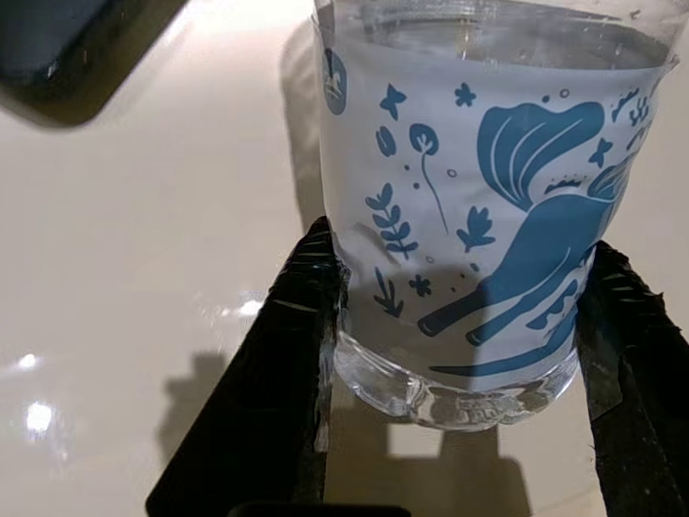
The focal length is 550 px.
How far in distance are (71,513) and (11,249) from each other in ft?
0.254

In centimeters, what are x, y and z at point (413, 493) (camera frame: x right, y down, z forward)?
(2.2, 7.4, 16.9)

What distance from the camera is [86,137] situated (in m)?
0.179

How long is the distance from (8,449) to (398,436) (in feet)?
0.364

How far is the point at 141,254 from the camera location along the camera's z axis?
17.2 cm

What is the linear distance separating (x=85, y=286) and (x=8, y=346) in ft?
0.086

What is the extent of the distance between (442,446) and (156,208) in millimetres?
117

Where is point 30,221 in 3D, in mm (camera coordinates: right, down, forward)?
(-93, -11, 173)

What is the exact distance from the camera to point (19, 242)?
0.561 feet

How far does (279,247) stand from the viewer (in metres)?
0.177

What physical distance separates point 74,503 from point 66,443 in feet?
0.053

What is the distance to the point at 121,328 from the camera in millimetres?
167

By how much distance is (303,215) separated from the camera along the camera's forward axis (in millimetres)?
181

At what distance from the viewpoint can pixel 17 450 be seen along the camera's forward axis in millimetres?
159

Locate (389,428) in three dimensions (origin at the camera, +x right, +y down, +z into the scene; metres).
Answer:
(0.015, 0.055, 0.173)

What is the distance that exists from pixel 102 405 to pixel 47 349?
2.3 centimetres

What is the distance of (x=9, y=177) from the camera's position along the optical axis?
0.175 meters

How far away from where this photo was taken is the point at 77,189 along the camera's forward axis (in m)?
0.175
